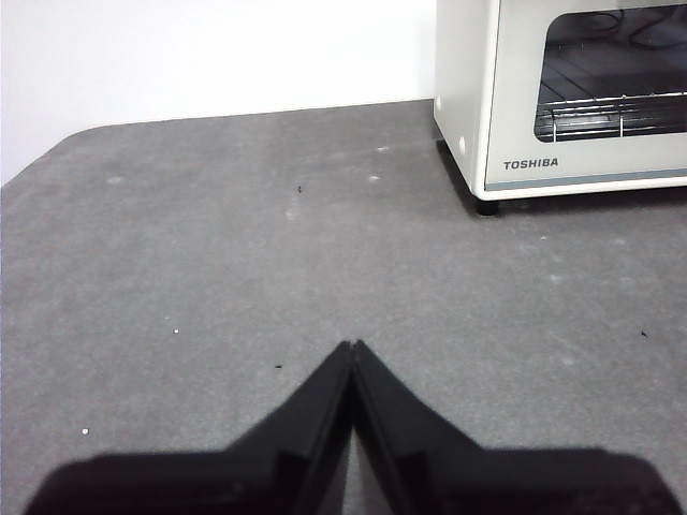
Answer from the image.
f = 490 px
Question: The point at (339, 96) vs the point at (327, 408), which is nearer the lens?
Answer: The point at (327, 408).

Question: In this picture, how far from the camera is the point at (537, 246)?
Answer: 37.1 centimeters.

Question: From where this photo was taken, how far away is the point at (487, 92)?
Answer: 33.9 centimeters.

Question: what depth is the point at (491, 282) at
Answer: 33.8 centimeters.

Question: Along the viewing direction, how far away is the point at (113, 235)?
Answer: 42.7 centimeters.

